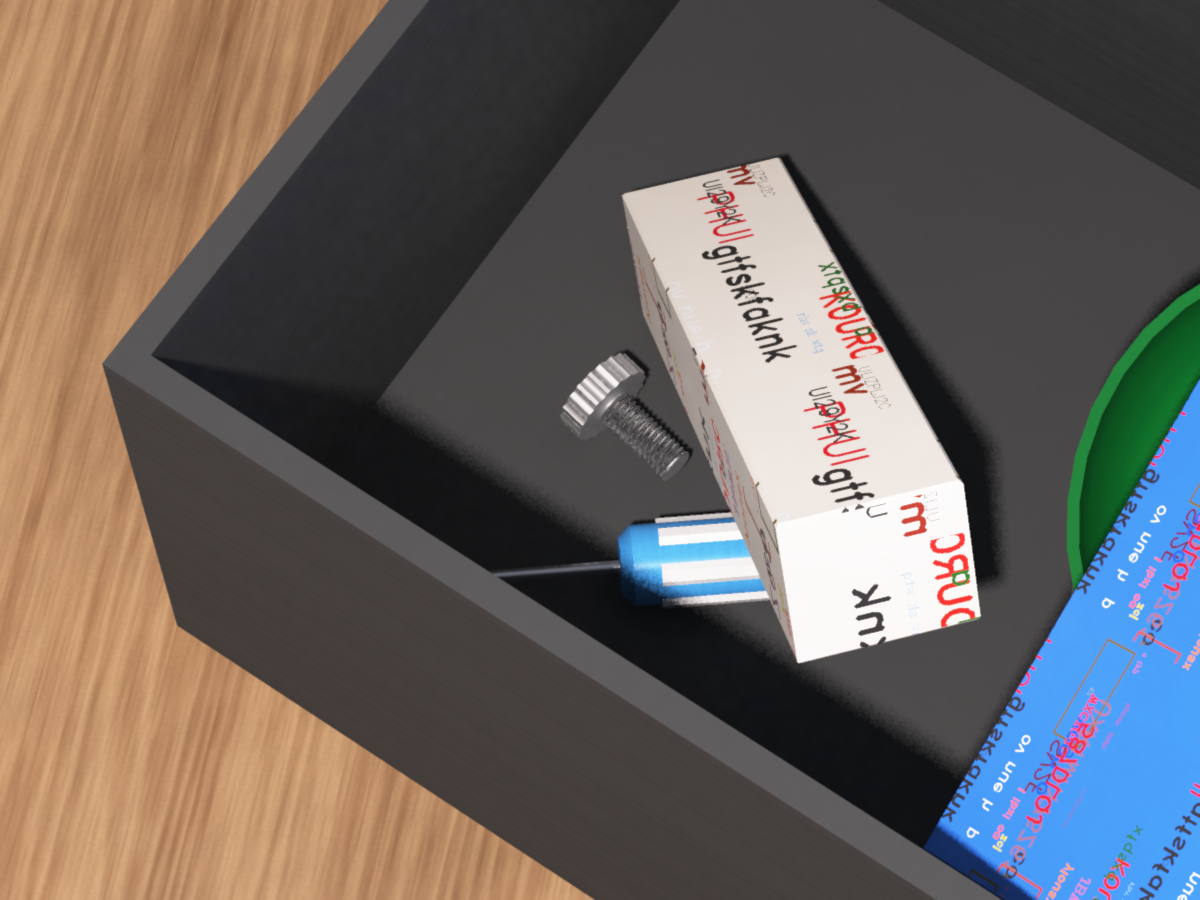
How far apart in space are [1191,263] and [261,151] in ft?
0.82

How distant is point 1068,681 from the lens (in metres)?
0.79

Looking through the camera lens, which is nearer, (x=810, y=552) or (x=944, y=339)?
(x=810, y=552)

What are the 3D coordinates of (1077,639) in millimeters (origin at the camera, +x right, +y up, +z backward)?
(103, -41, -796)

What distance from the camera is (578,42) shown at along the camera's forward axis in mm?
945

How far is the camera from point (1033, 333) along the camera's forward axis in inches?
38.36

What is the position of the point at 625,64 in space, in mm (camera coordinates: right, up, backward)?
(7, 104, -997)

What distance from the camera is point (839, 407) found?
0.85 m

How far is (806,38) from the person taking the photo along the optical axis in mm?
1006

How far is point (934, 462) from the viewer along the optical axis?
0.82 metres

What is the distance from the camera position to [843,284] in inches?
35.25

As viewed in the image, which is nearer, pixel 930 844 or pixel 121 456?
pixel 930 844

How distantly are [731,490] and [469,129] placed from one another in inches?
4.41

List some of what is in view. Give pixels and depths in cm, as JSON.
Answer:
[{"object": "box", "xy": [801, 413], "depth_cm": 84.6}]

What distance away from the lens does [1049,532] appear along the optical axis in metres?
0.95

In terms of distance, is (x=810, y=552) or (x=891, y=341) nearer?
(x=810, y=552)

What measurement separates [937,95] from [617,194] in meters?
0.09

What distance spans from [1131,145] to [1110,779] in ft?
0.88
